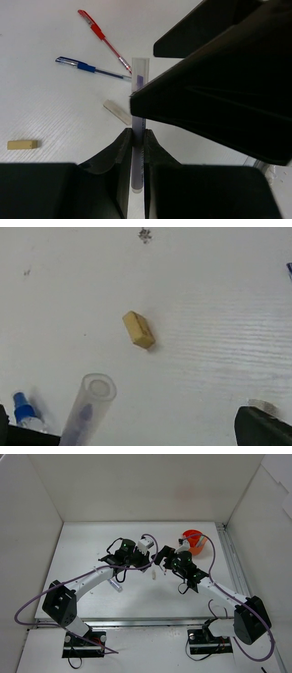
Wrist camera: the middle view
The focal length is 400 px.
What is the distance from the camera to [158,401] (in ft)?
1.18

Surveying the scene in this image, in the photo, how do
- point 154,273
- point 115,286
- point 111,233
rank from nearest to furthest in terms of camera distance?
point 154,273, point 115,286, point 111,233

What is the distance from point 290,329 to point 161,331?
0.387 ft

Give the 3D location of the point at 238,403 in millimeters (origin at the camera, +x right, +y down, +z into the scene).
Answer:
(72, 52, 315)

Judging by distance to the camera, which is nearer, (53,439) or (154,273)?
(53,439)

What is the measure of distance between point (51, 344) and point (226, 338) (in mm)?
222

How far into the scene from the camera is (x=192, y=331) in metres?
0.36

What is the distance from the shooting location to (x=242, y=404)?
12.27 inches

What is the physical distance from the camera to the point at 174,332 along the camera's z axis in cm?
37.0

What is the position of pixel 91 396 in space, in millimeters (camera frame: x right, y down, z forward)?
(-22, 24, 159)

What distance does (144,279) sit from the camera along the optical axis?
1.343ft

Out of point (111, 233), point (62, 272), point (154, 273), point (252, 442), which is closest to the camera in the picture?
point (252, 442)

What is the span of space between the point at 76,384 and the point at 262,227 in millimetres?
236

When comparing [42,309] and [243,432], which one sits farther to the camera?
[42,309]

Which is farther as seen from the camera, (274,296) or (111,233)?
(111,233)

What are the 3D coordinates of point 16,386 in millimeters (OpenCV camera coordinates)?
(-161, 62, 486)

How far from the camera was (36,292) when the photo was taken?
0.52 metres

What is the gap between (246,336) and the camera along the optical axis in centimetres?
32.7

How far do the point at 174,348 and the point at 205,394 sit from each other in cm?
5.4

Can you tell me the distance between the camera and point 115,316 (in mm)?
419

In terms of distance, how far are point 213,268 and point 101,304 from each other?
133 mm

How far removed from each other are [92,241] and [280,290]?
241mm

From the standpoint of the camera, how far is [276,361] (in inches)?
12.10
